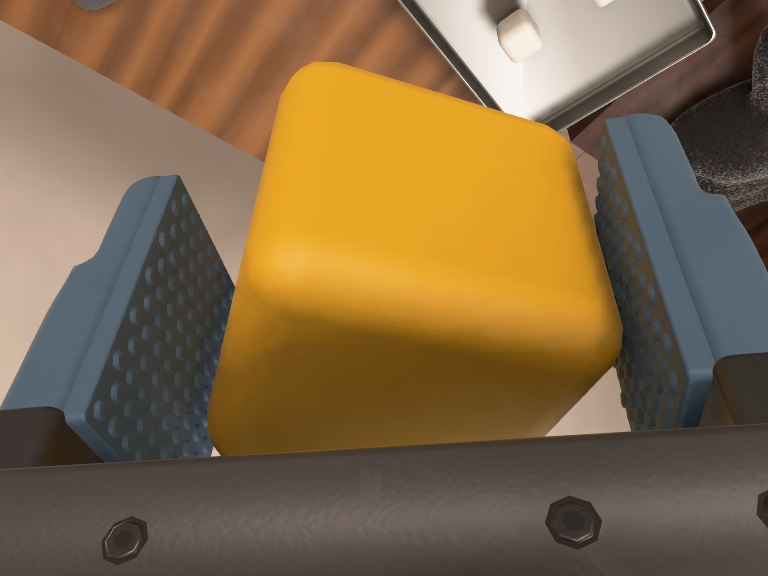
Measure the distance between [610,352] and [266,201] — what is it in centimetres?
5.1

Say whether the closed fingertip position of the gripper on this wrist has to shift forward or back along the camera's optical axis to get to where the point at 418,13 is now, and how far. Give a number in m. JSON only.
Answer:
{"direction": "forward", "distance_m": 0.529}

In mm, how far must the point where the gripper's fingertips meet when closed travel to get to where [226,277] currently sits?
37

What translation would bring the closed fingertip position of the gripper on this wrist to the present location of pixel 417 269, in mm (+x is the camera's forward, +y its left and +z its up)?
(-45, -2, -10)

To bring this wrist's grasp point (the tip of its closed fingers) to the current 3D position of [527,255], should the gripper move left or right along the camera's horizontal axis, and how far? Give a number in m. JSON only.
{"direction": "right", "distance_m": 0.017}

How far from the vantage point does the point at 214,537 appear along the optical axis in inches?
2.57

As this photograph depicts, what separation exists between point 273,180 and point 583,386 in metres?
0.052

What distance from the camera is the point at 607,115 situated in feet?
3.643

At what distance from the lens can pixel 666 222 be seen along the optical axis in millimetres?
92

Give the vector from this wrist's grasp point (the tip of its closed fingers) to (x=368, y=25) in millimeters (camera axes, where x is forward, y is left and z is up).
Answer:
(554, 18, 254)

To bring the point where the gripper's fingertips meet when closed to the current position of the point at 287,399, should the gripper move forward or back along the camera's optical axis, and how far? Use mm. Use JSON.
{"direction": "back", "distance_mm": 33}

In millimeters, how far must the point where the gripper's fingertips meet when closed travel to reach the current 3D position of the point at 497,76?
635

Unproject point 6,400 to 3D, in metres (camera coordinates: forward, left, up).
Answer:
(0.092, 0.051, -0.015)

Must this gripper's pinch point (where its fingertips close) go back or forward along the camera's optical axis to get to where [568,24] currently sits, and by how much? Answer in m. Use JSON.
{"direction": "forward", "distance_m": 0.542}

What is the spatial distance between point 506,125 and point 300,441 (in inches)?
2.47

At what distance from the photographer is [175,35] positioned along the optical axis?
2.295 feet

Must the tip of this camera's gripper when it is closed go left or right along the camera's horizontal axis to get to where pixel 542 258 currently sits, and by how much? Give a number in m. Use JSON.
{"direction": "right", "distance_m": 0.019}

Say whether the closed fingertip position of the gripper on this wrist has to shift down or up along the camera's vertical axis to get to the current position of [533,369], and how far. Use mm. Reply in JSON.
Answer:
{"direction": "down", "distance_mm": 23}

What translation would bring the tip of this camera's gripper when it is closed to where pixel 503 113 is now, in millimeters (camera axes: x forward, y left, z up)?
(-11, -18, 19)

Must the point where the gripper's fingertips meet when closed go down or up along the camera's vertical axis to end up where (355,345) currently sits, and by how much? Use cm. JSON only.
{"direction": "down", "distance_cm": 1.9}
